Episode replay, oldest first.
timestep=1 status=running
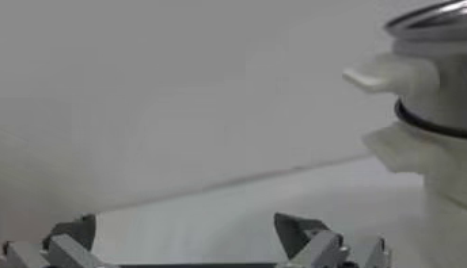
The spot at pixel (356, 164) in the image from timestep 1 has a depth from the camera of 72 centimetres.
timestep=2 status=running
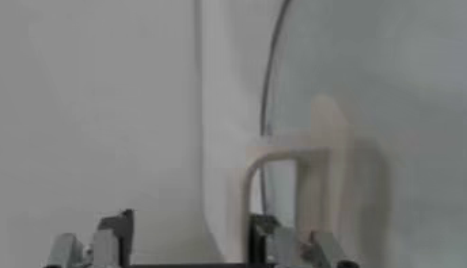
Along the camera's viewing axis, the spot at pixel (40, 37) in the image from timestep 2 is 50 centimetres out.
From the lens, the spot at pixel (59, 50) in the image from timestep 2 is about 52 centimetres away.
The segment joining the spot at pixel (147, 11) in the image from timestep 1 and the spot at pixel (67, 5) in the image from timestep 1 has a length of 13 centimetres.
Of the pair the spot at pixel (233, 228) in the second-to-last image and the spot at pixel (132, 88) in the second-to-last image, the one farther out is the spot at pixel (132, 88) in the second-to-last image.
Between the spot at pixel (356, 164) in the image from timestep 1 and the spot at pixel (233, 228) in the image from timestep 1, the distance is 24 centimetres.
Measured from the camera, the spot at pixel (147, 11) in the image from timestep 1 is 67 centimetres away.
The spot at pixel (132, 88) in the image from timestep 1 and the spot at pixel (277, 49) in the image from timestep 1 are 23 centimetres apart.
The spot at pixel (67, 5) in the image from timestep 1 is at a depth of 66 centimetres.
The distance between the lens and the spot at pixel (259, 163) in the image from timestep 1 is 74 centimetres.
